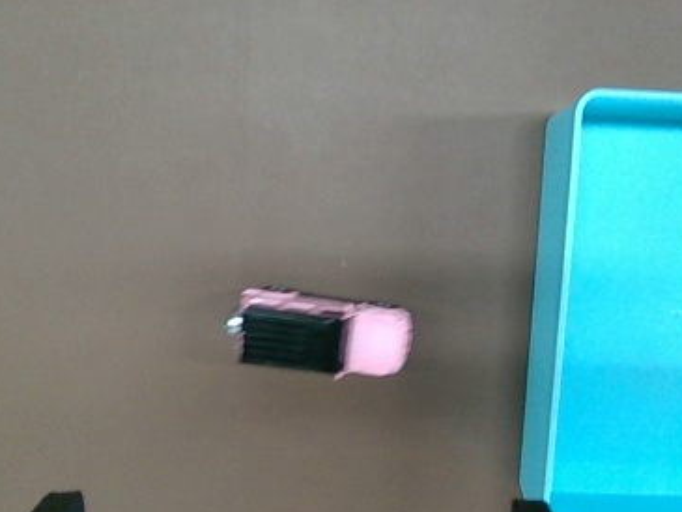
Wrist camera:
What's the z-distance of the bin at pixel (554, 327) from the camera in mm?
=> 475
How far is point (380, 114) from where the picture was taken in mm?
=> 537
So how far away from us is point (133, 116) in this picture in mm?
=> 540
depth of point (28, 350)
Give it in mm.
=> 569
I'd like the distance from the camera to point (565, 369). Give it in mm.
=> 563
